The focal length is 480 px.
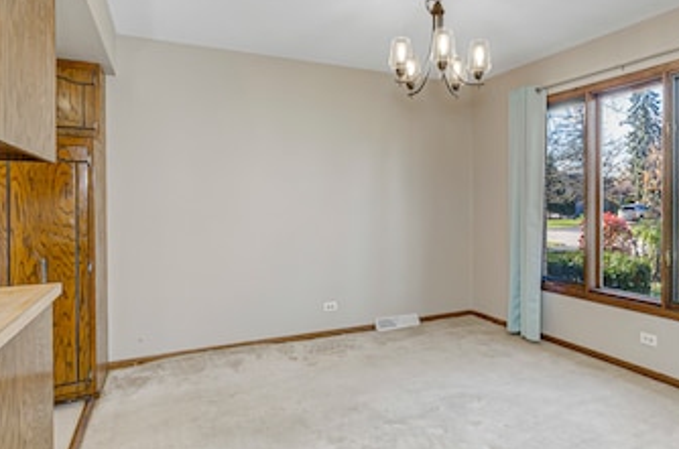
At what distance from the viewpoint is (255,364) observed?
159 inches

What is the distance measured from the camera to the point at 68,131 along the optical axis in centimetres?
344

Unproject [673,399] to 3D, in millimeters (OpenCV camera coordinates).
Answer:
(2229, 1160, 2942)

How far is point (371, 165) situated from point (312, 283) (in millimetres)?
1305

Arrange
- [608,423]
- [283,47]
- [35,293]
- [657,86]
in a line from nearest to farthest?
[35,293]
[608,423]
[657,86]
[283,47]

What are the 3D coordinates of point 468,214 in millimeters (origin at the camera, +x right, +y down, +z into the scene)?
(1509, -121, 5331)

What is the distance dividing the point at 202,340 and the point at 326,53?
8.95 feet

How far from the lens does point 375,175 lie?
16.2 feet

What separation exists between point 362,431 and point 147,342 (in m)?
2.19

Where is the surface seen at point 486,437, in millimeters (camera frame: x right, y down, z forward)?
(846, 1188, 2650)

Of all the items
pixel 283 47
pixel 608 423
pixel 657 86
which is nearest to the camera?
pixel 608 423

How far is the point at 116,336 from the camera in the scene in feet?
13.6

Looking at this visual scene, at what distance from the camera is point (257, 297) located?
4.56 m

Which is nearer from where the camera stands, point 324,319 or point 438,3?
point 438,3

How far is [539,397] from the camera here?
3.13 meters

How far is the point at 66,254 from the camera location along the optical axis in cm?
340

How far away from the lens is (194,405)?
3325mm

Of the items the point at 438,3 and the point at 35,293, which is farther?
the point at 438,3

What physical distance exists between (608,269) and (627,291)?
0.26 m

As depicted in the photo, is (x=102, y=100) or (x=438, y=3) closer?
(x=438, y=3)

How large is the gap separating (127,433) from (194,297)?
1.48 meters

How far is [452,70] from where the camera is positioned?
2766mm

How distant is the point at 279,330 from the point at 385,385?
4.75 ft
